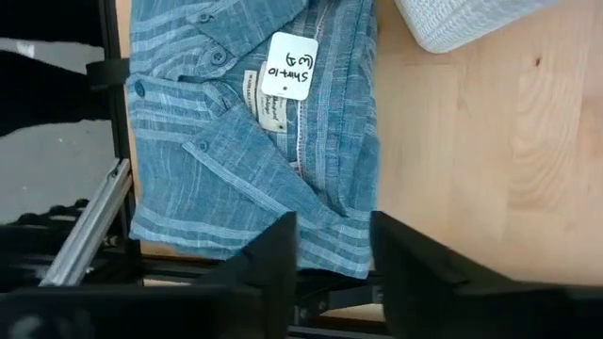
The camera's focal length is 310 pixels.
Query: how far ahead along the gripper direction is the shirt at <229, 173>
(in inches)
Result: 5.1 in
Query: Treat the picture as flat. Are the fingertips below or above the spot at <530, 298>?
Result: Above
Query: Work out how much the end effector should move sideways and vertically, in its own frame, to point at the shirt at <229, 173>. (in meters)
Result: 0.069 m to the left; 0.031 m down
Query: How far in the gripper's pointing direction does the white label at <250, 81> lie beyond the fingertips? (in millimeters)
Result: 144 mm
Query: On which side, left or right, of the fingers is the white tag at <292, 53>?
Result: Left
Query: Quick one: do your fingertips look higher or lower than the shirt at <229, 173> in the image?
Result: Lower
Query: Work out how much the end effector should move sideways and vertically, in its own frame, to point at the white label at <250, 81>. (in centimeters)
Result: 5.1 cm to the left; 3.9 cm up
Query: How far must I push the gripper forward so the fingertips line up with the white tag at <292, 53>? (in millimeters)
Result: 145 mm
